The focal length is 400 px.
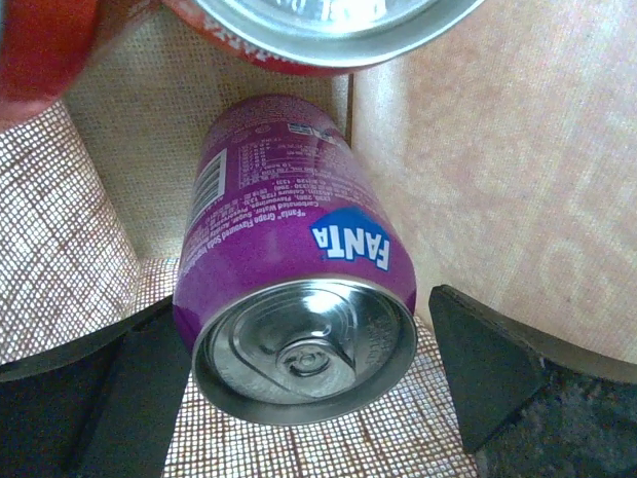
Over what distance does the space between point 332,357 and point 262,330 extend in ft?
0.068

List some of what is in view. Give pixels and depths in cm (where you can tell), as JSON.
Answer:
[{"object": "wall", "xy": [500, 145]}, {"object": "purple Fanta can", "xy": [285, 259], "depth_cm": 9.9}]

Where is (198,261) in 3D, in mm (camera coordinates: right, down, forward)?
(-34, 6, 114)

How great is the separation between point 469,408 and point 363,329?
1.50 inches

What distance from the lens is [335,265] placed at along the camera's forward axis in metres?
0.100

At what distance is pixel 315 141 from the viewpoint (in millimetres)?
148

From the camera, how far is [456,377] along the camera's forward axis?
4.80 inches

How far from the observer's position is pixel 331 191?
12.0 centimetres

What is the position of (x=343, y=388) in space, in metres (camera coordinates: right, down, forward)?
(0.008, 0.045, 0.120)

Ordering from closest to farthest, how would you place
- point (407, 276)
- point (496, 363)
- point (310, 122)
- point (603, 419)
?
point (603, 419) → point (496, 363) → point (407, 276) → point (310, 122)

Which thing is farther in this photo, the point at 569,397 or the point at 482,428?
the point at 482,428

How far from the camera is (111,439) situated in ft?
0.278

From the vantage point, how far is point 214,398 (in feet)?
0.377

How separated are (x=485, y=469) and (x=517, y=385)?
0.033 metres

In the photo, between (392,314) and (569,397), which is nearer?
(569,397)

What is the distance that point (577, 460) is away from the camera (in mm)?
68

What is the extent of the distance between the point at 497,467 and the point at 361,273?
0.187 ft

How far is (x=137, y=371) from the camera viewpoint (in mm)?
96
